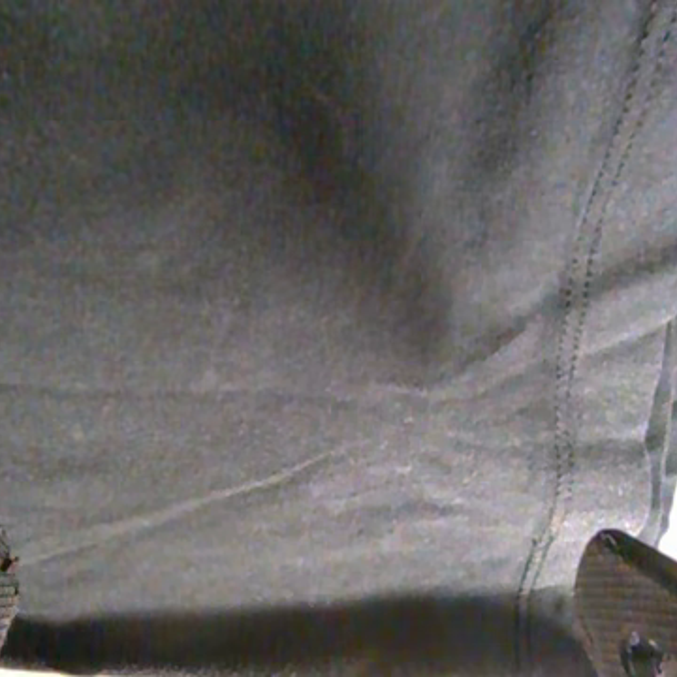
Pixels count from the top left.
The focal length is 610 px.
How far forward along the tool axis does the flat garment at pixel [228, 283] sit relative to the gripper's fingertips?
I'd say 5.0 cm.
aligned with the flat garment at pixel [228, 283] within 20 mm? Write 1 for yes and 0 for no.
0
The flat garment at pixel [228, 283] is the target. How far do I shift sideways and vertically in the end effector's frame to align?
The gripper should go 1.4 cm left and 2.8 cm up.
